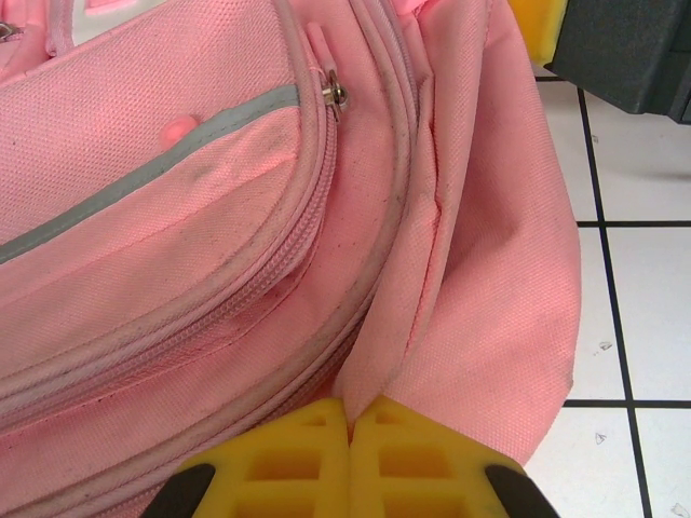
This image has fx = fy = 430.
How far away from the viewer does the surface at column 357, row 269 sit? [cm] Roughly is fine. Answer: About 10cm from the camera.
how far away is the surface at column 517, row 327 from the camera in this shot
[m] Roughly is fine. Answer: I'd estimate 0.10m.
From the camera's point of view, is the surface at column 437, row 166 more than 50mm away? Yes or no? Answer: Yes.
